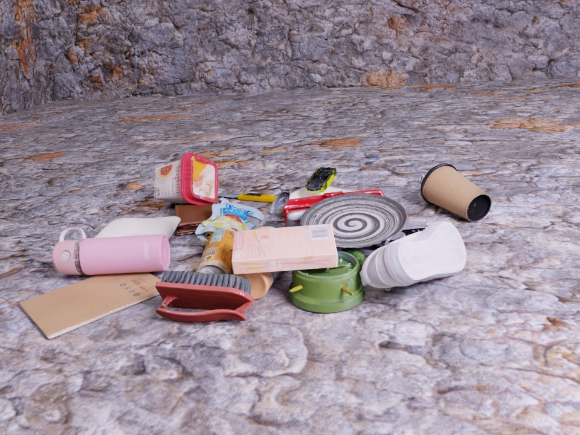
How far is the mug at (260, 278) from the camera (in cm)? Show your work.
Edge pixels: (234, 235), (278, 273)
Real size across the view ≈ 9.6 cm
Size in the image = √((278 - 234)² + (273 - 235)²) = 58 px
Focal length ≈ 550 px
Distance = focal length × real size / size in the image = 550 × 9.6 / 58 = 91.0 cm
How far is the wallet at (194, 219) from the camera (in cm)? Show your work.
Edge pixels: (175, 213), (211, 213)
Real size across the view ≈ 7.9 cm
Size in the image = 211 - 175 = 36 px
Distance = focal length × real size / size in the image = 550 × 7.9 / 36 = 120.7 cm
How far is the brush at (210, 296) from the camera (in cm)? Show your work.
Edge pixels: (158, 292), (253, 299)
Real size across the view ≈ 14.2 cm
Size in the image = √((253 - 158)² + (299 - 292)²) = 95 px
Distance = focal length × real size / size in the image = 550 × 14.2 / 95 = 82.2 cm
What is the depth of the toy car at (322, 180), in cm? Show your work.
Edge pixels: (330, 167), (312, 191)
Real size across the view ≈ 6.8 cm
Size in the image = √((330 - 312)² + (191 - 167)²) = 30 px
Distance = focal length × real size / size in the image = 550 × 6.8 / 30 = 124.7 cm
